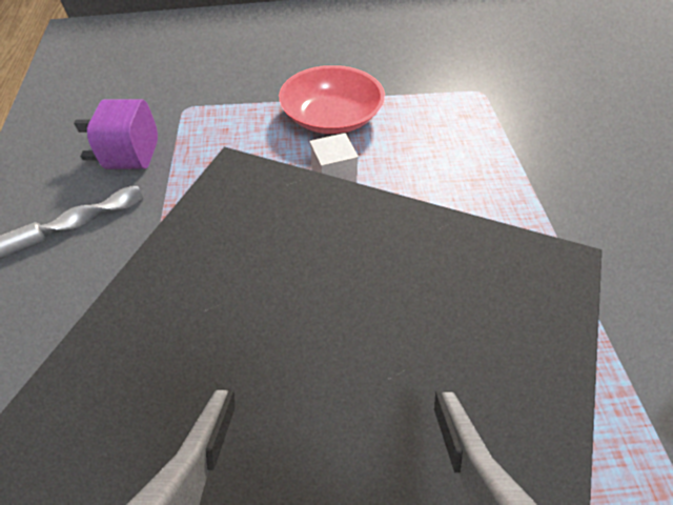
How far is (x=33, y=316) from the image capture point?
9.99 inches

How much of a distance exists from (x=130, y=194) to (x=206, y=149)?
6.8 centimetres

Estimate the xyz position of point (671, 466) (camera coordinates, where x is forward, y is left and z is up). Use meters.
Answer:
(0.206, -0.153, -0.098)

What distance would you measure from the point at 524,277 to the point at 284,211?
140 millimetres

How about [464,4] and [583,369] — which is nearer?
[583,369]

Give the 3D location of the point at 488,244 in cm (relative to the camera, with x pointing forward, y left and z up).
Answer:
(25.4, -8.6, 0.4)

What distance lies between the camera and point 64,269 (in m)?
0.273

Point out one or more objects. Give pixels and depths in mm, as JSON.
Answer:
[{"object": "charger", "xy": [120, 134], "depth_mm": 298}, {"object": "bowl", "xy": [331, 99], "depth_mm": 372}, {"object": "box", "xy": [318, 351], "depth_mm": 214}, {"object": "cube", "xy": [334, 157], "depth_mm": 297}]

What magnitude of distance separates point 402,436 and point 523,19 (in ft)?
1.481

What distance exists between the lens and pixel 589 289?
0.236 metres

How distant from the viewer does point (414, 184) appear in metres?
0.317

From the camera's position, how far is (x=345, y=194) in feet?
0.913

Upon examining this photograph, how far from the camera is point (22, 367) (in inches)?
9.26

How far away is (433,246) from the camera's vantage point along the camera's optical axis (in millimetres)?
253

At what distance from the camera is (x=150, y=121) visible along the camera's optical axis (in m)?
0.333

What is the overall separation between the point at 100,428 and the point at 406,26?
437 mm

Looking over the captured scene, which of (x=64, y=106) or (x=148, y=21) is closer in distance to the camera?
(x=64, y=106)

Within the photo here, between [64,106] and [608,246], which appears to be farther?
[64,106]
